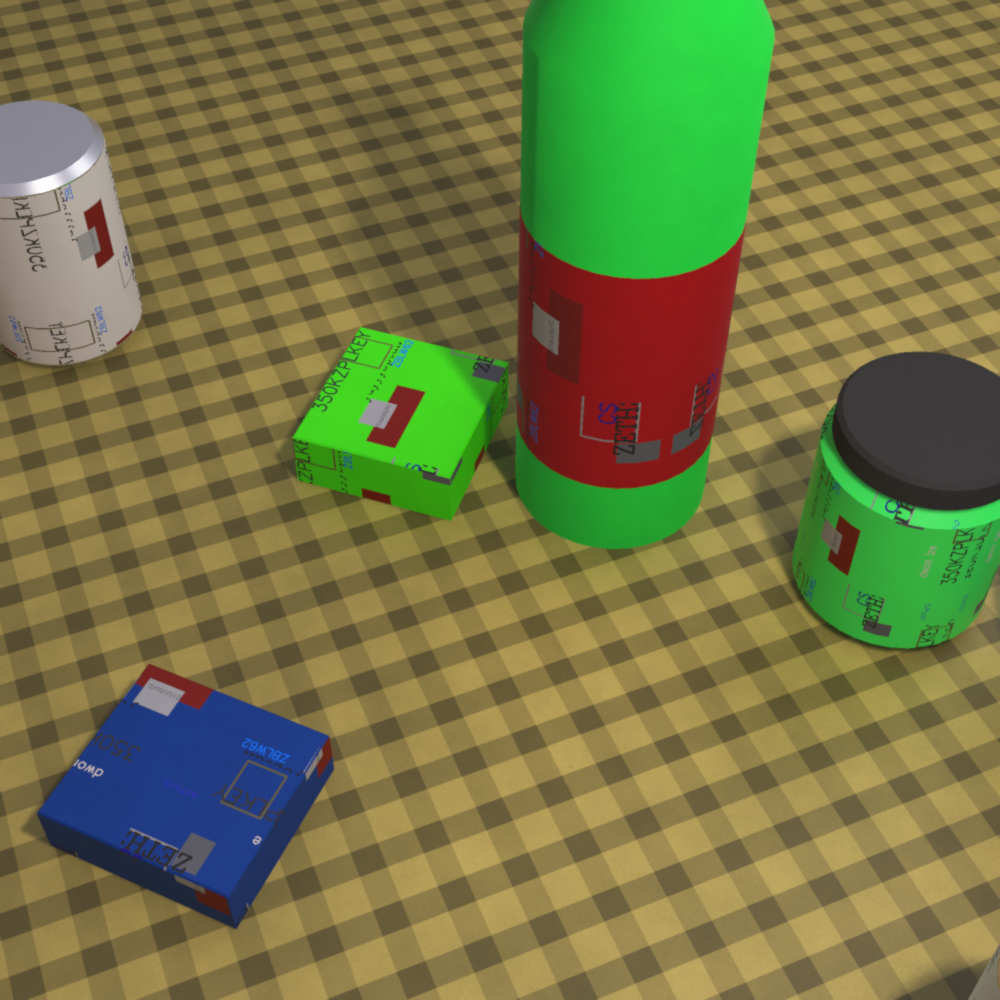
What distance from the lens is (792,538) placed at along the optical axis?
0.67m

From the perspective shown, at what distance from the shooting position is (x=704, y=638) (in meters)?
0.64

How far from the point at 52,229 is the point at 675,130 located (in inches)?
12.50

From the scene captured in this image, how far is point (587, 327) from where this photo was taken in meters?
0.58

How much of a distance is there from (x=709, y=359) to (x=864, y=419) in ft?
0.22

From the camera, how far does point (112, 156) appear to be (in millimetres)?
865

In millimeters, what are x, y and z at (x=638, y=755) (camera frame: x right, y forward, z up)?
(55, 596, -102)

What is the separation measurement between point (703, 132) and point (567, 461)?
17.1 centimetres

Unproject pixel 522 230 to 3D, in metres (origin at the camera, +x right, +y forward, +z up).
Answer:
(0.009, 0.580, 0.105)

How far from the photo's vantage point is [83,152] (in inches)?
26.80

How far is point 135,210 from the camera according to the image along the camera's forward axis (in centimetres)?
83.1

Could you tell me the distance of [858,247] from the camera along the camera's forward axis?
812mm

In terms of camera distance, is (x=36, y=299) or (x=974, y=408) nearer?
(x=974, y=408)

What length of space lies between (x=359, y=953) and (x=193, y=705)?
0.379 feet

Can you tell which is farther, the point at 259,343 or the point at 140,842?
the point at 259,343

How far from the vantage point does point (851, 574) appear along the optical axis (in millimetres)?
605

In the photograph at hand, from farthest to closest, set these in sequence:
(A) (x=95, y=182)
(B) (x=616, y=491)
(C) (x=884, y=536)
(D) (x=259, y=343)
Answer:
(D) (x=259, y=343)
(A) (x=95, y=182)
(B) (x=616, y=491)
(C) (x=884, y=536)
